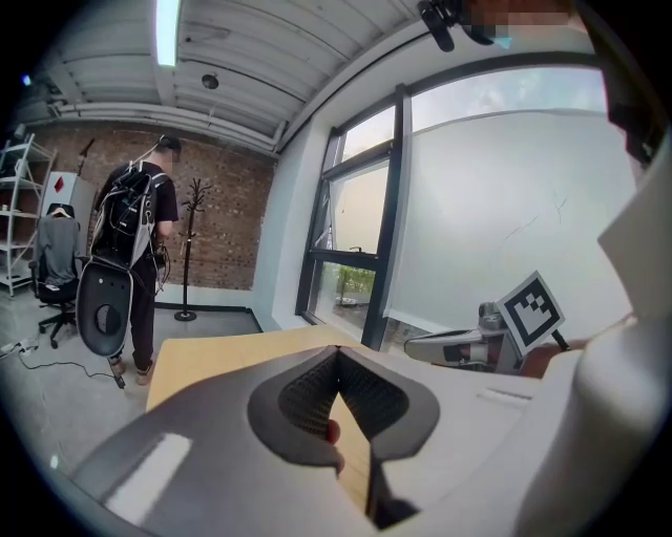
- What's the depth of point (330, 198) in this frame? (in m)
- approx. 1.596 meters
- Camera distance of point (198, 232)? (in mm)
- approx. 1781 millimeters
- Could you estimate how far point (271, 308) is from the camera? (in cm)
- approx. 150.3 centimeters
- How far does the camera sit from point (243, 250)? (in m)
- approx. 2.220 meters
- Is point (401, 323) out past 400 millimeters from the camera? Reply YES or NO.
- YES
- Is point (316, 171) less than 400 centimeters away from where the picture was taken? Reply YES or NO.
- YES
